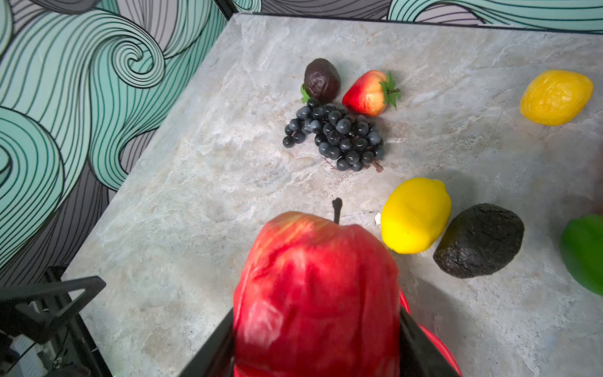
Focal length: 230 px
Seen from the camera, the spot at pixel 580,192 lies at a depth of 0.22 m.
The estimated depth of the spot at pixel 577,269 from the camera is 0.18 m.
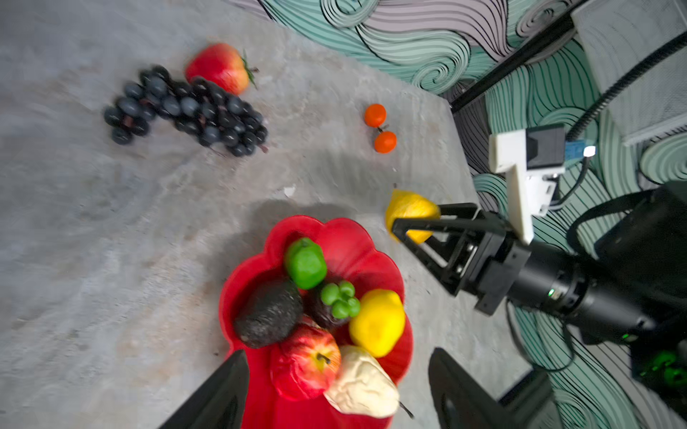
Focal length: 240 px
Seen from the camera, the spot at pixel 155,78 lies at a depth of 0.25 m.
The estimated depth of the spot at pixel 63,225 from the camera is 0.22 m.
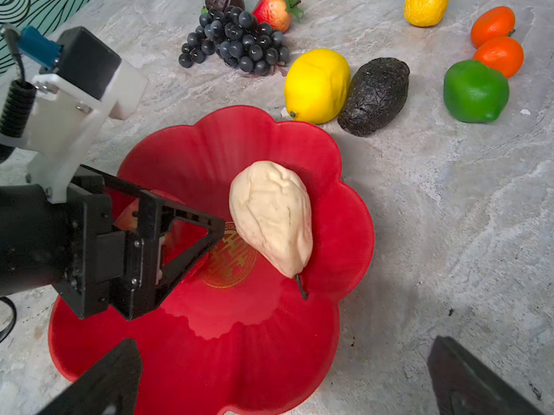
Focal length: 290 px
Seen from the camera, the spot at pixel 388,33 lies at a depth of 0.38 m.
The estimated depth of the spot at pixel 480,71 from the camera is 0.26 m.
